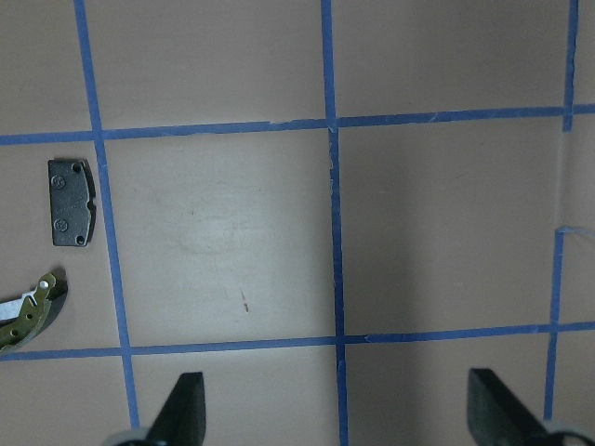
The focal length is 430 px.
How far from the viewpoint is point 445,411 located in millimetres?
502

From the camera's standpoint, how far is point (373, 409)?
50.0 cm

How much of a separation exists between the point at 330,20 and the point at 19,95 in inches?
12.56

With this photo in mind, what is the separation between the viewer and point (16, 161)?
44.2 cm

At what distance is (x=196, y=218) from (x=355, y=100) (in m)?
0.205

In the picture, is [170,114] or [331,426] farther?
[331,426]

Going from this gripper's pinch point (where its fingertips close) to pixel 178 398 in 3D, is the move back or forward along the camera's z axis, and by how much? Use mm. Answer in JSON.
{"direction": "back", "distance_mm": 34}

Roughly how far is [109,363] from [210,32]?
0.373 m

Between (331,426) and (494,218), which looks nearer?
(494,218)

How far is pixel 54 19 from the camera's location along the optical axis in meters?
0.417

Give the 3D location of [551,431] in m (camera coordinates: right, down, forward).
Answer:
(0.299, 0.246, 0.510)

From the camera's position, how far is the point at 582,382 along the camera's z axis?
497 millimetres

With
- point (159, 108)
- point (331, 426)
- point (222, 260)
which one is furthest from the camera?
point (331, 426)

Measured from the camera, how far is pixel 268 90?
0.432 metres

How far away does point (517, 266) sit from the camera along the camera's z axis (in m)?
0.470

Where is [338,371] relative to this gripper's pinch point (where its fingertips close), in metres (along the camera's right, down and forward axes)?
(0.032, 0.109, 0.330)

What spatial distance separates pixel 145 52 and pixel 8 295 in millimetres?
301

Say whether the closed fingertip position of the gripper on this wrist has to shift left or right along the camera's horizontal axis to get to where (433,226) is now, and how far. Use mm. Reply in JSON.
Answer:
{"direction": "right", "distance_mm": 130}

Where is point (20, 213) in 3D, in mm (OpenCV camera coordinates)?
(-293, -12, 452)

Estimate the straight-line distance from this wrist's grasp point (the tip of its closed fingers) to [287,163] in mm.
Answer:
311

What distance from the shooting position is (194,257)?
0.464 metres

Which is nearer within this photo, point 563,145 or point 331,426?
point 563,145

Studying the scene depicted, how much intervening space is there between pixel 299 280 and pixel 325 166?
0.412 ft

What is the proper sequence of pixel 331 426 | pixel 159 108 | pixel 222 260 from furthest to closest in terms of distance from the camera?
pixel 331 426 → pixel 222 260 → pixel 159 108

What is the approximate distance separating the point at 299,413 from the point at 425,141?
33.6 cm

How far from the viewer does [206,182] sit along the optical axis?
1.472ft

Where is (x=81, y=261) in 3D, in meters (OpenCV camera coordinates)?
(-0.235, 0.040, 0.463)
